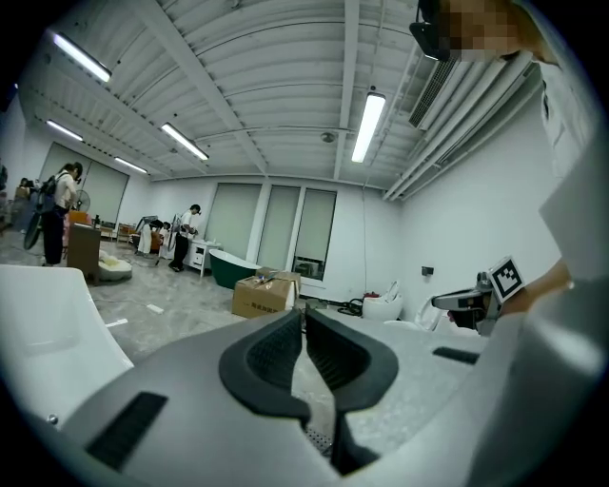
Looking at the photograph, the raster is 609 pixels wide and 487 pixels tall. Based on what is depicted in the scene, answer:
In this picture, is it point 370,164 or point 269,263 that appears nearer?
point 370,164

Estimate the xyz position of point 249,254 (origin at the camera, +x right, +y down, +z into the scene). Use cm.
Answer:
(-132.6, 30.1, 336.5)

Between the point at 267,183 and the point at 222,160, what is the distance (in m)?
1.344

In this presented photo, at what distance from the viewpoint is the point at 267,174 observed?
329.4 cm

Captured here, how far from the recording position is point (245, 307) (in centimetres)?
174.5

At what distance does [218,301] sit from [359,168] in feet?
11.984

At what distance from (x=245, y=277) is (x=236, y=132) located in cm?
255.6

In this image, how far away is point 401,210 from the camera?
120.08 inches

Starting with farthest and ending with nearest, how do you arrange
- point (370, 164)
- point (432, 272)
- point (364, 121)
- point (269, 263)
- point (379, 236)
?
point (269, 263) > point (379, 236) > point (370, 164) > point (432, 272) > point (364, 121)

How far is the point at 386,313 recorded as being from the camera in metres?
2.041

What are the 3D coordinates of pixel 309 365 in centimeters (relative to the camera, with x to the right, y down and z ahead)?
(4.9, 112.2, 106.5)

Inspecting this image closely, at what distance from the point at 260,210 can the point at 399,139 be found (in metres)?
3.221

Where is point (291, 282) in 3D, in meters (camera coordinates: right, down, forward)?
(-0.157, 0.496, 1.739)

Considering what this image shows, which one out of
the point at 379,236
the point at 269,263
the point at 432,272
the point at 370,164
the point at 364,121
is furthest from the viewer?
the point at 269,263

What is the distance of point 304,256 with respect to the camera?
3384 millimetres

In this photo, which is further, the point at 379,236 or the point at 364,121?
the point at 379,236

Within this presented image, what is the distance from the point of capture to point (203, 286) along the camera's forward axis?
239.3 cm

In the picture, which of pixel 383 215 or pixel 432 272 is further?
pixel 383 215

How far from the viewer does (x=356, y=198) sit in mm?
3225

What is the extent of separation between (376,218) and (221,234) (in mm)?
4013

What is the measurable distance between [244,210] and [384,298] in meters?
3.851

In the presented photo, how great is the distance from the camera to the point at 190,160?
110.46 inches

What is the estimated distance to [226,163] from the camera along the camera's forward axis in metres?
3.236
